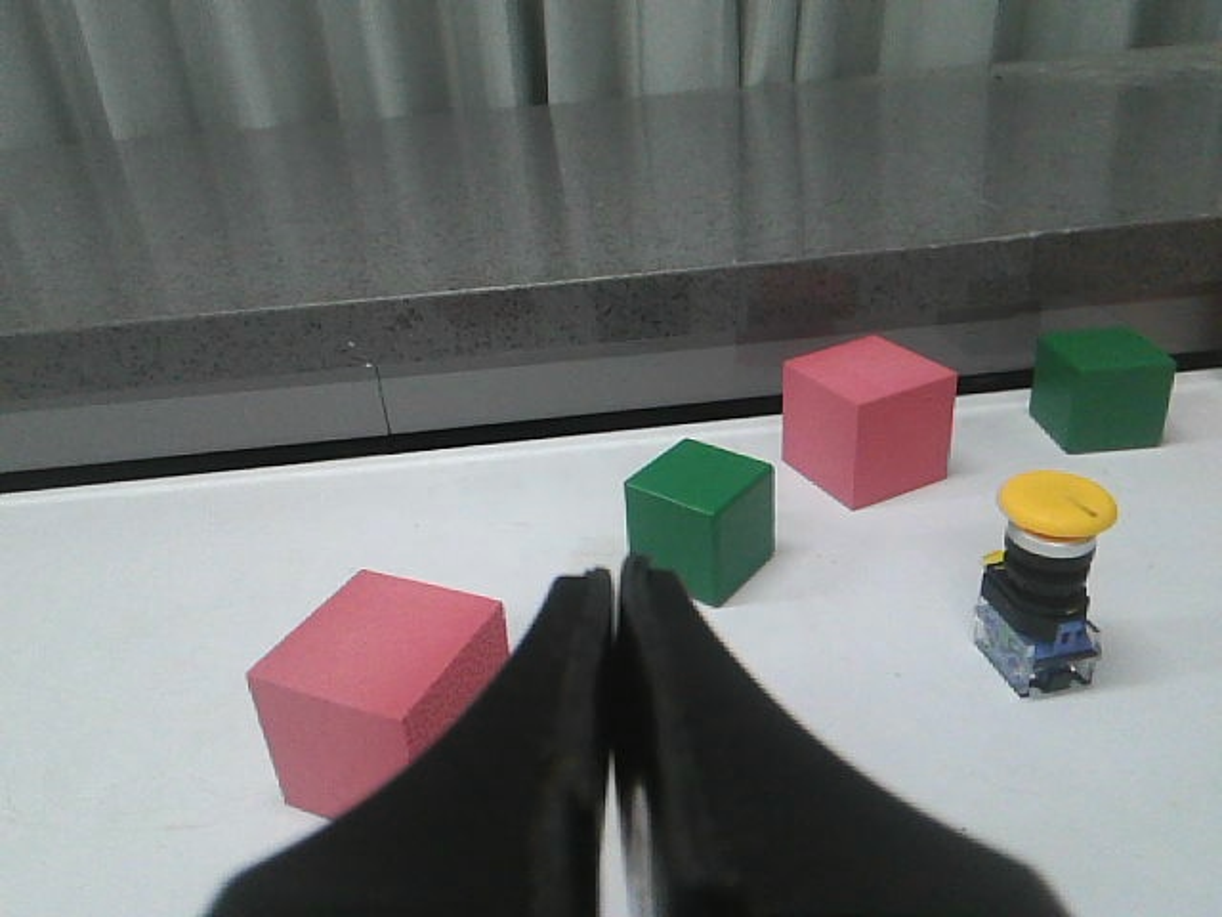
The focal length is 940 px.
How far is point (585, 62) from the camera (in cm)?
102.9
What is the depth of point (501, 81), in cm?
103.9
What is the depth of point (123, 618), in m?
0.43
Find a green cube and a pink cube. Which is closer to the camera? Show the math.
Green cube: pixel (701, 518), depth ≈ 38.8 cm
Pink cube: pixel (379, 684), depth ≈ 29.5 cm
Compare the depths: 29.5 < 38.8
Closer to the camera: pink cube
